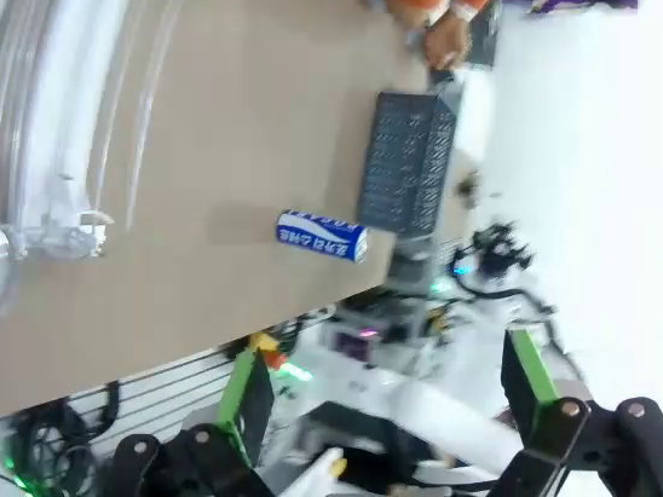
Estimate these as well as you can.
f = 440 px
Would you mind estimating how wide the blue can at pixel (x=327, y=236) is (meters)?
The blue can at pixel (x=327, y=236): about 0.049m.
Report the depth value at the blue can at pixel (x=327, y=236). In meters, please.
Around 0.598m.
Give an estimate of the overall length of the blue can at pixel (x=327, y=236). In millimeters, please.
close to 139mm
